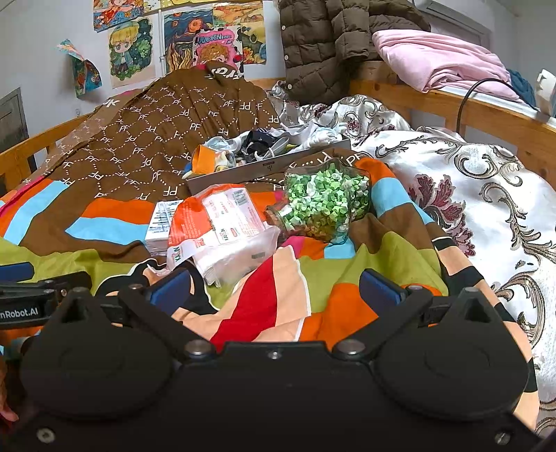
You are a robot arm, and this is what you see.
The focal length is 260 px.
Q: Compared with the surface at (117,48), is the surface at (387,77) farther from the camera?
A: nope
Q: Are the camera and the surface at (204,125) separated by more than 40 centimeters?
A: yep
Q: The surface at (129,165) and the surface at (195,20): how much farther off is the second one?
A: 39.8 centimeters
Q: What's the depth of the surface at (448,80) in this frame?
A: 59.8 centimeters
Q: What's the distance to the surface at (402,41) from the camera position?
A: 68.4 centimeters
